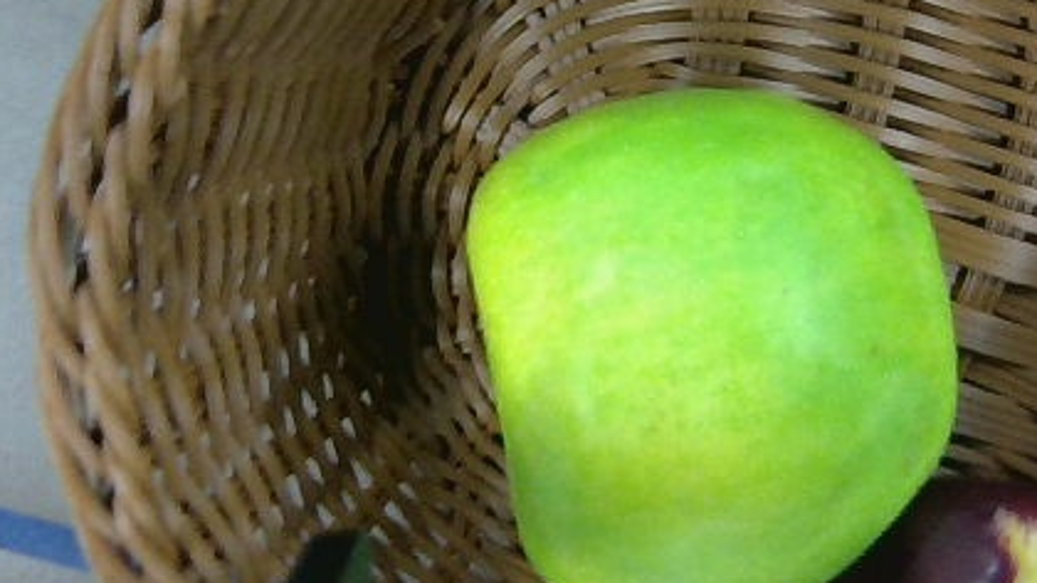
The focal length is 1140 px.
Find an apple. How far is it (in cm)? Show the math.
Location: (709, 282)
Edges: (494, 391), (948, 308)
Apparent size = √((948 − 494)² + (391 − 308)²) = 462 px
Real size ≈ 7.3 cm
Distance = focal length × real size ÷ apparent size = 1140 × 7.3 ÷ 462 = 18.0 cm
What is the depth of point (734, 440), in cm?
16.4
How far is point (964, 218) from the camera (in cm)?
23.5
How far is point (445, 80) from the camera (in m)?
0.22
